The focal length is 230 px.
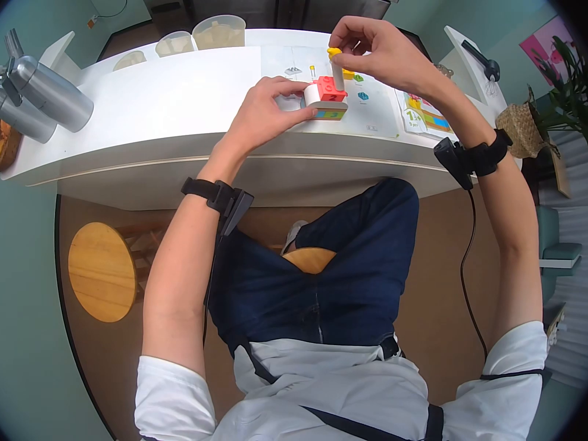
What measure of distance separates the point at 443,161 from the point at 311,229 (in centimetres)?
52.8

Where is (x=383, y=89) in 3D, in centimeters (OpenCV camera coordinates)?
(17.8, -25.1, 36.0)

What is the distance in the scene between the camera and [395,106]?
1.181ft

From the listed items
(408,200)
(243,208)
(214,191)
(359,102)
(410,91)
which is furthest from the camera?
(408,200)

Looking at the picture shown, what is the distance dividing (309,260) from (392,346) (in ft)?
0.894

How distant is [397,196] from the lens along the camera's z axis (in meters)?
0.543

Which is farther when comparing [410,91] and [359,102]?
[359,102]

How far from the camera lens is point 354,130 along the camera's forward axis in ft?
1.124

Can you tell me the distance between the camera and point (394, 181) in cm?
57.4

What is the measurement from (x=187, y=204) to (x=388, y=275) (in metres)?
0.418

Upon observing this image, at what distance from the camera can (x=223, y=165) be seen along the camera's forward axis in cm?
25.9

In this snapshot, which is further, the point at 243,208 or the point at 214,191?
the point at 243,208

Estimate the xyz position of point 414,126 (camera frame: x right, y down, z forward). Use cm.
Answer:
(22.6, -17.3, 35.3)

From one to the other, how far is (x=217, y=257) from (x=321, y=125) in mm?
362

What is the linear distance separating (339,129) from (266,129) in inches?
5.15

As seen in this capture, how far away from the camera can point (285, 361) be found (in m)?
0.315

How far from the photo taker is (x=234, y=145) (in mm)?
267

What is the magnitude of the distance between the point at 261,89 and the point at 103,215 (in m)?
1.187

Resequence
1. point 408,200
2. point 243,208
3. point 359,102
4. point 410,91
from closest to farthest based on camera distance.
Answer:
point 410,91, point 243,208, point 359,102, point 408,200

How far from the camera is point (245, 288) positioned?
43.3 cm

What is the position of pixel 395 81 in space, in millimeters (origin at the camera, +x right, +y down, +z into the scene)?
(105, -140, 182)

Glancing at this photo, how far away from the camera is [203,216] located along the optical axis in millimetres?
243
